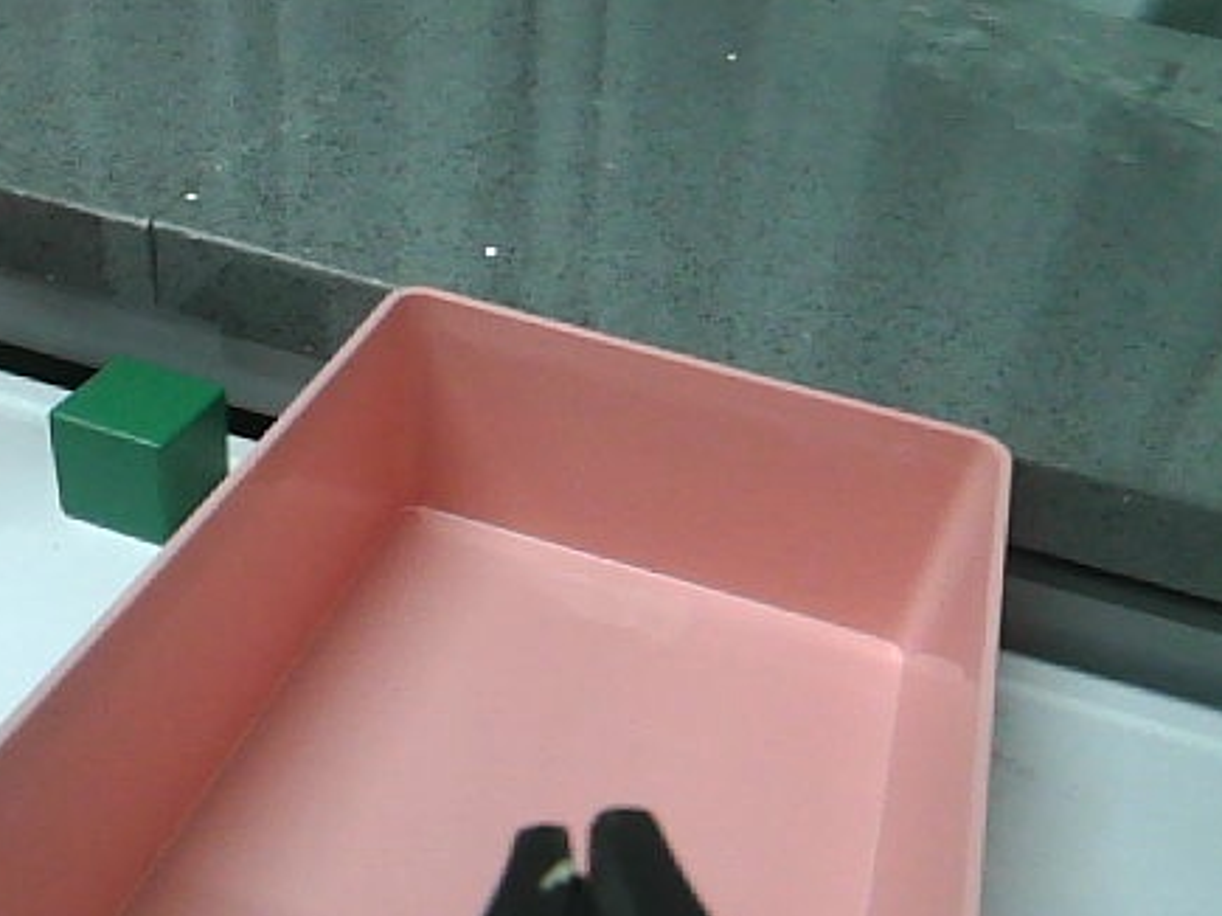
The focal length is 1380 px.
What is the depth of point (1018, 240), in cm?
67.0
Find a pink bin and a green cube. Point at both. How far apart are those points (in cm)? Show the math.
Pink bin: at (532, 571), depth ~ 56.2 cm
Green cube: at (139, 436), depth ~ 52.4 cm
Offset in the image plane ~ 15.6 cm
Depth offset = 56.2 - 52.4 = 3.8 cm
Straight-line distance = sqrt(offset in the image plane**2 + depth offset**2) = sqrt(15.6**2 + 3.8**2) = 16.1 cm
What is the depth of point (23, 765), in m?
0.34
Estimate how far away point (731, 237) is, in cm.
63.0
